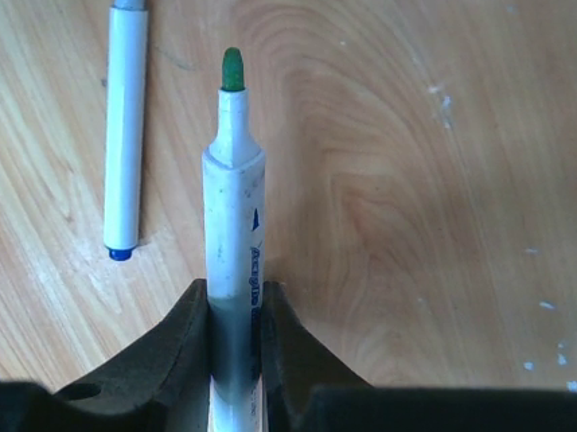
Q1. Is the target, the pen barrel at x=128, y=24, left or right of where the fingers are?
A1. left

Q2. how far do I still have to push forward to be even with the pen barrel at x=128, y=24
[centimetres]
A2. 4 cm

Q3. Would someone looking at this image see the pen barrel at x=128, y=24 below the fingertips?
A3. no

